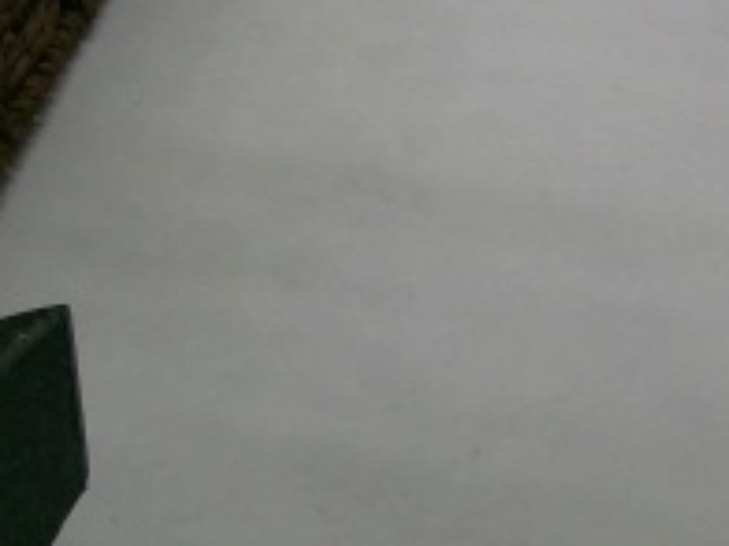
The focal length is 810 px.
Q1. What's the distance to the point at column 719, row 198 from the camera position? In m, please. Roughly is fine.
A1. 0.20 metres.

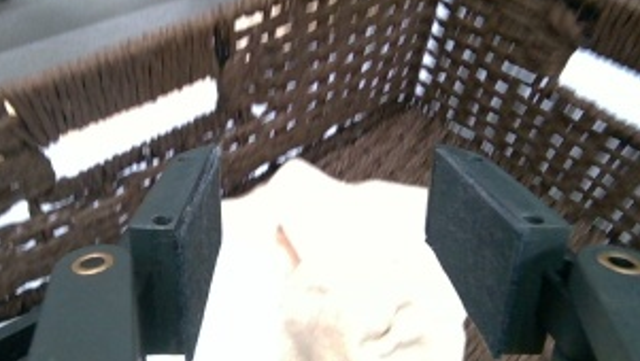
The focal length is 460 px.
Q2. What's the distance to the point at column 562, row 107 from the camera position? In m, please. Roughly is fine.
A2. 0.24 metres.

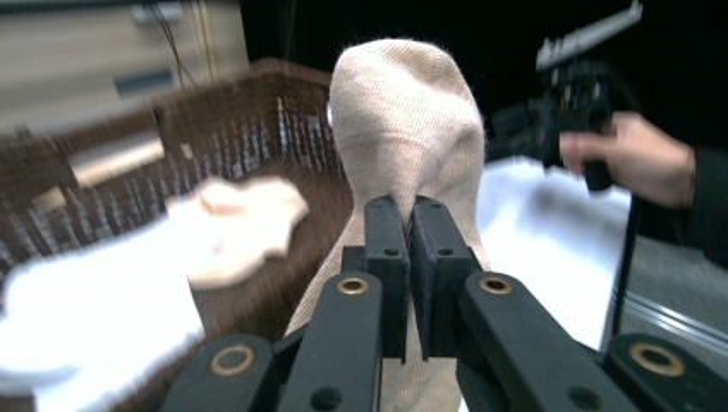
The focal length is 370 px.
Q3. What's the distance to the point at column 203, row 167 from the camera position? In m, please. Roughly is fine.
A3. 0.40 metres.

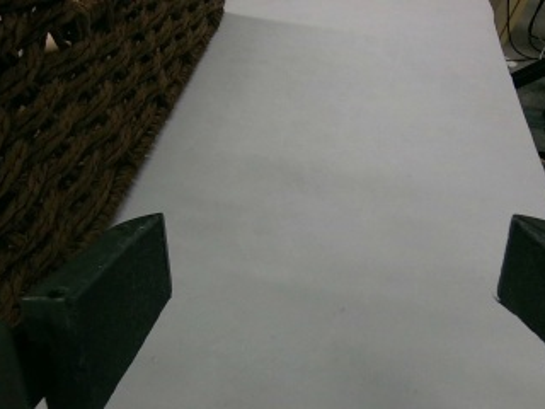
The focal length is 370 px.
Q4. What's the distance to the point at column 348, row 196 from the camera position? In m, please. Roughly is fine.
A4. 0.19 metres.

